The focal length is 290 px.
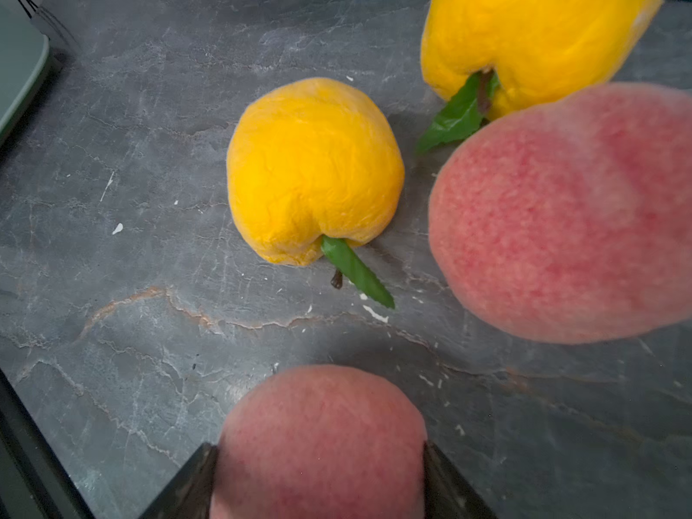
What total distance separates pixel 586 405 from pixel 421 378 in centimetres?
5.9

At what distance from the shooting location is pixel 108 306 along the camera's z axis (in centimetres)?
19.1

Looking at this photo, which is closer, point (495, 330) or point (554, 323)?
point (554, 323)

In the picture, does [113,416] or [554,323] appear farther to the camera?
[113,416]

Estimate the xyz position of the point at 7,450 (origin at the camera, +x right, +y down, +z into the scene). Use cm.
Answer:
(-23.9, 12.6, 18.1)

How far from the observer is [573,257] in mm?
75

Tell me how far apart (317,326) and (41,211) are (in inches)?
11.32

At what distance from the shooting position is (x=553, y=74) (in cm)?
10.8

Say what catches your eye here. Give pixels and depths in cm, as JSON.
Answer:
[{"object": "green leaf", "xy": [357, 273], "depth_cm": 12.5}, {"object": "pink-red fuzzy toy peach", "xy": [322, 437], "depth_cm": 7.5}, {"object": "grey slate-look tabletop", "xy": [99, 313], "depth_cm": 19.2}]

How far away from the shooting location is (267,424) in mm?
78

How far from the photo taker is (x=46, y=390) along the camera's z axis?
0.615 ft

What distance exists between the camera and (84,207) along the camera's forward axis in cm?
22.5

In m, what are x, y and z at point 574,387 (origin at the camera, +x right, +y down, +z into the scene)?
(0.088, 0.047, 0.123)

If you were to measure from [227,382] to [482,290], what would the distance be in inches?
5.40

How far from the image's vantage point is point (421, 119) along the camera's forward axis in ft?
0.55

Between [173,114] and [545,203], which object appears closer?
[545,203]

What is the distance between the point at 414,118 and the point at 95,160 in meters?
0.27

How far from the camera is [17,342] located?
0.676 feet
